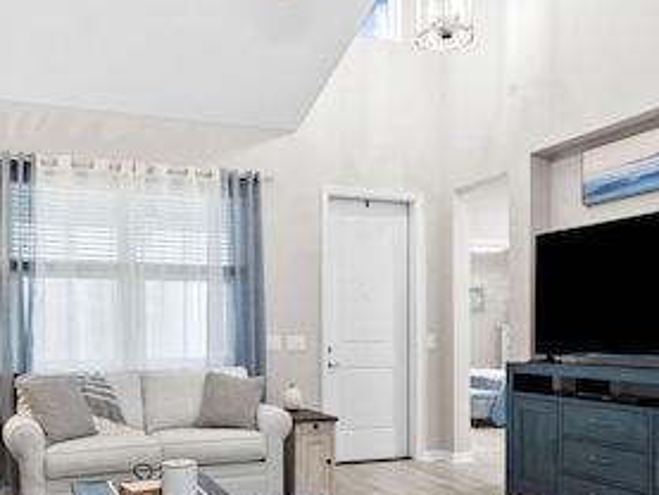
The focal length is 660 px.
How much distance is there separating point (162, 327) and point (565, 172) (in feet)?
9.85

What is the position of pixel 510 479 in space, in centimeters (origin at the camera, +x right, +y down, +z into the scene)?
(117, 155, 435)

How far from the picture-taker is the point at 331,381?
17.7 feet

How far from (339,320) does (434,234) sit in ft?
3.73

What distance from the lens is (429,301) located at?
19.0ft

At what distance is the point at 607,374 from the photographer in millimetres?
3778

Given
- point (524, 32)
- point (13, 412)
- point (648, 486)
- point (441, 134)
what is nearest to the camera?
point (648, 486)

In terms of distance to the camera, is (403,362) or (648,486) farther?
(403,362)

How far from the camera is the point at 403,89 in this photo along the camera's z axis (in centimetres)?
598

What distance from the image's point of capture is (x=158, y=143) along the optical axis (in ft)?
16.2

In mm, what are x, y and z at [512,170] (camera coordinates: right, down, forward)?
(1271, -512, 5011)

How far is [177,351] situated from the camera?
4.72 meters

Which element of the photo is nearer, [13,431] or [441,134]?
[13,431]

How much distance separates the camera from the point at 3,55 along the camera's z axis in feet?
13.7

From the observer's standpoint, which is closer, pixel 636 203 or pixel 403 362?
pixel 636 203

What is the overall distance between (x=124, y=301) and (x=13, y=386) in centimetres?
96

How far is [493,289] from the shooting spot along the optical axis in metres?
10.7

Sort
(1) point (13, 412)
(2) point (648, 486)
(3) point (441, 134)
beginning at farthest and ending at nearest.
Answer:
(3) point (441, 134) > (1) point (13, 412) > (2) point (648, 486)

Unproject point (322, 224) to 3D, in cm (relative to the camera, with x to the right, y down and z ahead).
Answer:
(-9, -15, 544)

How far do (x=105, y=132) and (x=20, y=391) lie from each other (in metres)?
1.94

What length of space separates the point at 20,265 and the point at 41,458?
1399 millimetres

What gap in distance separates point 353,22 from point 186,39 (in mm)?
1062

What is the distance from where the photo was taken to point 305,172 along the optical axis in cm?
547
